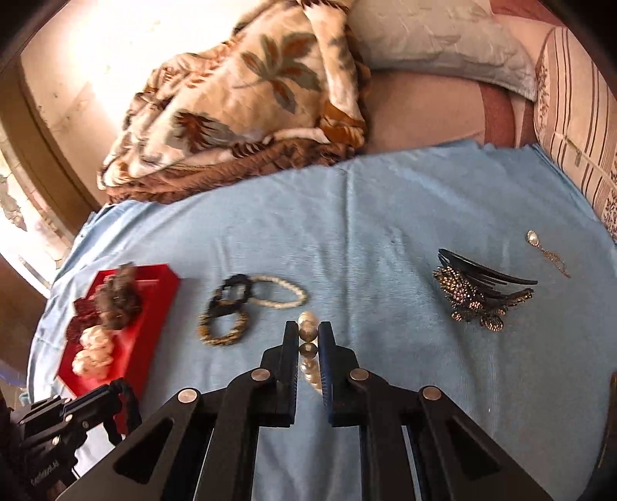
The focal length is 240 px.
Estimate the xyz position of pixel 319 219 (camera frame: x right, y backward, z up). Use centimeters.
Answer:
(1.9, -29.7, 5.9)

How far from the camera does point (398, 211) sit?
270 millimetres

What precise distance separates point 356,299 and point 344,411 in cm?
15.9

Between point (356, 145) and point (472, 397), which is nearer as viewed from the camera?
point (472, 397)

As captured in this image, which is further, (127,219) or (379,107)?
(127,219)

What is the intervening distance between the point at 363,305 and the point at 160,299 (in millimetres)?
245

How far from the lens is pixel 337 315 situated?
215 millimetres

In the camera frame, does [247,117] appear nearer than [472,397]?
No

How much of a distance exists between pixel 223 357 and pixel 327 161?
1.126ft

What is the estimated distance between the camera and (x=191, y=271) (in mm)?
307

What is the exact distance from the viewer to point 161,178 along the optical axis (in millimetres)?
452

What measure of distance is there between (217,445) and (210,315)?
0.214 metres

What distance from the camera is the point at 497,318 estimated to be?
5.73 inches

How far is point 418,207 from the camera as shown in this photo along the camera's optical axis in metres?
0.265

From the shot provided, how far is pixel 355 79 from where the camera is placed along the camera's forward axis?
10.31 inches

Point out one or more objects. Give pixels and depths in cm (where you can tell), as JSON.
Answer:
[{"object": "beaded black hair comb", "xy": [478, 289], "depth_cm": 14.9}, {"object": "pearl pendant", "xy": [546, 251]}, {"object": "large-pearl bracelet", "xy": [307, 328]}]

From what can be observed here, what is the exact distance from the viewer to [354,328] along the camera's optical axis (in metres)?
0.203

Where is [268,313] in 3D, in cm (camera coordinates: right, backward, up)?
(-3.6, -23.6, -4.8)
